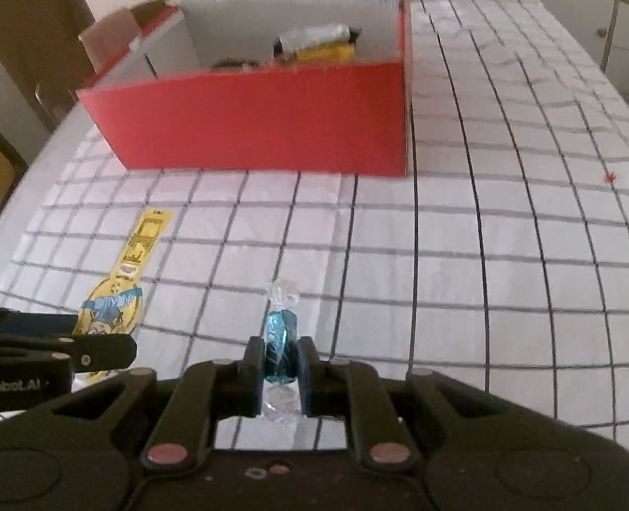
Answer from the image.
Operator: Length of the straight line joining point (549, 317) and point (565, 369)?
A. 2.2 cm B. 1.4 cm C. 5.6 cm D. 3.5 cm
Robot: D
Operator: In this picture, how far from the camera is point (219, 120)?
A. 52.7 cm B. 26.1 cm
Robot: B
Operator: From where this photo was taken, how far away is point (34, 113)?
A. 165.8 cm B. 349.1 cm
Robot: A
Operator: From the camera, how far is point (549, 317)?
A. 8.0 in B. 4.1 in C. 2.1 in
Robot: A
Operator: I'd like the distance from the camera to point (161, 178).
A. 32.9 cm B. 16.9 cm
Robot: A
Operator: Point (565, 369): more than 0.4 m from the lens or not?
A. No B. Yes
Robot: A
